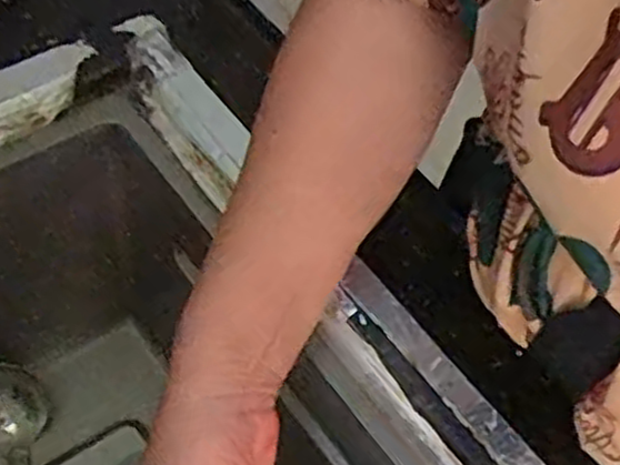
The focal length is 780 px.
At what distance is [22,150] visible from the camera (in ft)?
1.389

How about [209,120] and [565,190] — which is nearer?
[565,190]

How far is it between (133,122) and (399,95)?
0.170m

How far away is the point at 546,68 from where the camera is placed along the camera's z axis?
0.712 ft

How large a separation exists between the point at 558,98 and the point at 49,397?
43.6 cm

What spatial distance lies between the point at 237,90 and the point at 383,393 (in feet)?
0.645

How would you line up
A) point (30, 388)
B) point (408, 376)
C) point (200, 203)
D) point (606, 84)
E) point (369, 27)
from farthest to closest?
point (30, 388) > point (200, 203) > point (408, 376) > point (369, 27) > point (606, 84)

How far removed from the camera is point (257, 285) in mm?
311

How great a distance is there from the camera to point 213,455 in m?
0.286

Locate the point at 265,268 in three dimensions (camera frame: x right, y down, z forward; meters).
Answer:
(-0.018, 0.014, 0.314)

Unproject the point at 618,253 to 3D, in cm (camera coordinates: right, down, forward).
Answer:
(8.0, 0.6, 21.8)

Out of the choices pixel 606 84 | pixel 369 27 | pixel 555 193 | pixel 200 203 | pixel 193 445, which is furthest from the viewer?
pixel 200 203

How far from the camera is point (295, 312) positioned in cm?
32.0

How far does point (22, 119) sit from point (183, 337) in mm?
198

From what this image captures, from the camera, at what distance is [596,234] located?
220mm

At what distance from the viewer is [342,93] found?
12.89 inches

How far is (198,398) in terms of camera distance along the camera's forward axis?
29.0 centimetres

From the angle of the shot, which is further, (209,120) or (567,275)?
(209,120)

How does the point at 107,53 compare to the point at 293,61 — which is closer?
the point at 293,61

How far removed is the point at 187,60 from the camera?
45.7 centimetres

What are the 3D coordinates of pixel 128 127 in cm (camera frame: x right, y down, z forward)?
(-10.2, -5.9, 43.8)

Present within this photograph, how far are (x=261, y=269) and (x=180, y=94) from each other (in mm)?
169

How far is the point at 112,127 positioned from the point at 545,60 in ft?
0.921
